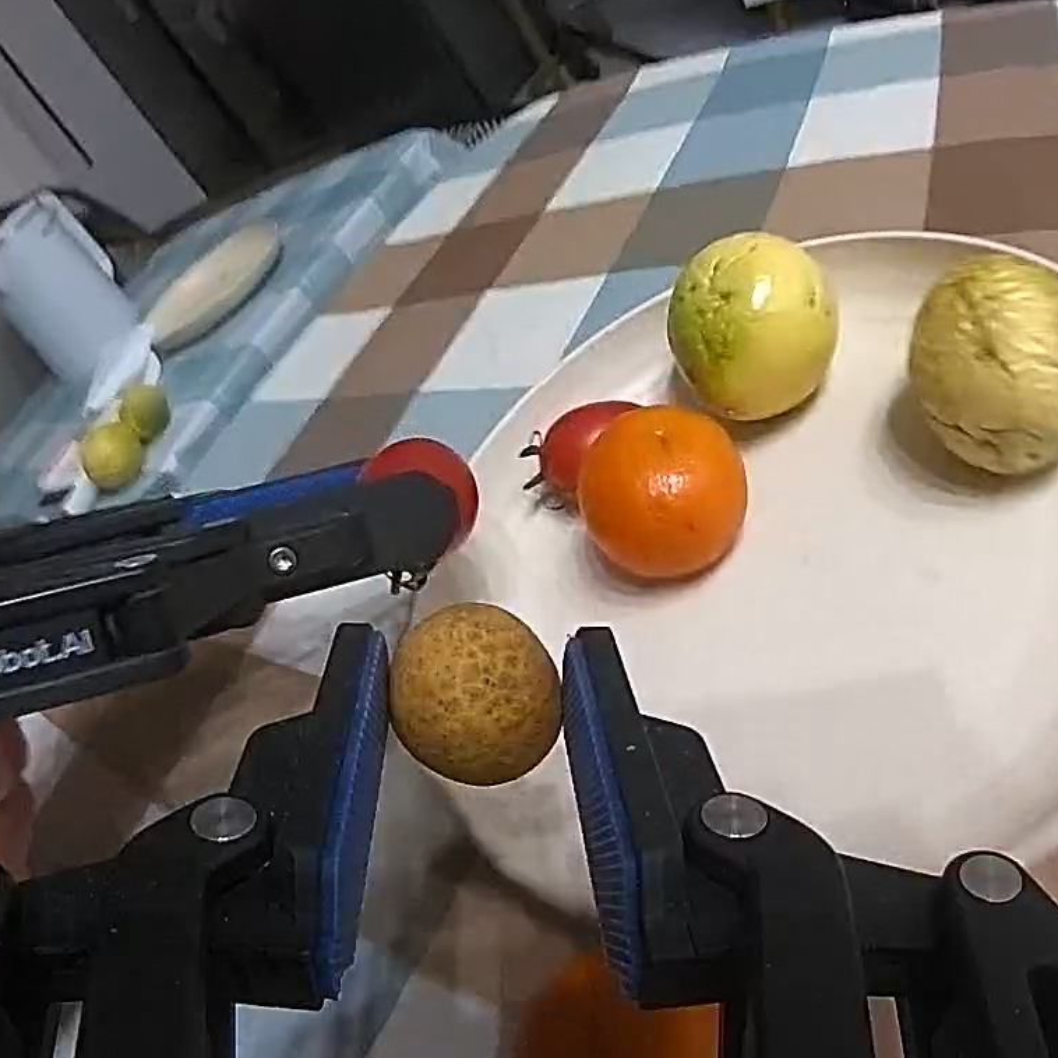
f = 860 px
Query: In image coordinates, is the orange located at <665, 490> located right or left of the tomato located at <434, 452>?
Result: Right.
Query: Look at the tomato located at <434, 452>: is the plate located at <921, 670> to its left or its right in the photo?
Result: Right.
Query: Which way across the photo must the plate located at <921, 670> be dragged so that it reaches the brown fruit located at <475, 711>? Answer right or left.
Result: Left.
Query: would the tomato located at <434, 452> travel farther from the camera or closer to it on its way to the brown fruit located at <475, 711>?
Result: Closer.
Query: Depth from the camera, the brown fruit located at <475, 711> as reference: is the orange located at <665, 490> closer or farther?
Result: Farther.
Query: Is the orange located at <665, 490> narrow enough to fit between fingers that open to 20 millimetres? Yes or no?
Result: No.
